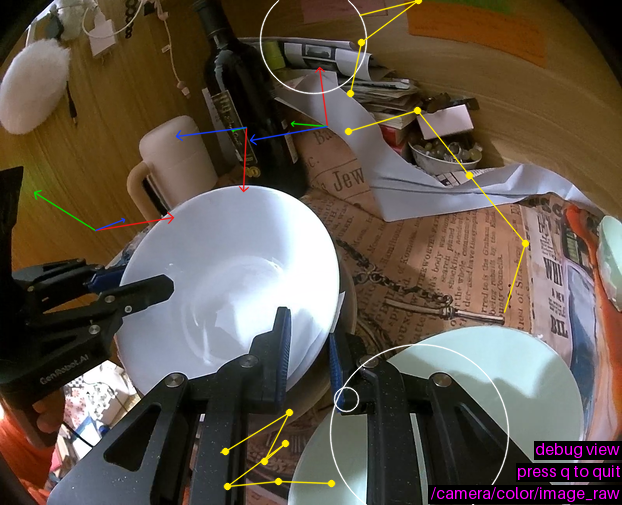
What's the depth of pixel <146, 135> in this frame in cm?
21.9
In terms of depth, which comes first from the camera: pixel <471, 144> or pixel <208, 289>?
pixel <208, 289>
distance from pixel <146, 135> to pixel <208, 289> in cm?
21.3
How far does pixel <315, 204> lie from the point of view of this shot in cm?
26.7
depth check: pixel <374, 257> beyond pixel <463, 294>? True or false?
true
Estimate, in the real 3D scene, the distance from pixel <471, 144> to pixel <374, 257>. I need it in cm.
21.6
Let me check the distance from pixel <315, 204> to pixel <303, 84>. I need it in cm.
14.3
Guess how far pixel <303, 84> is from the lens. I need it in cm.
21.6
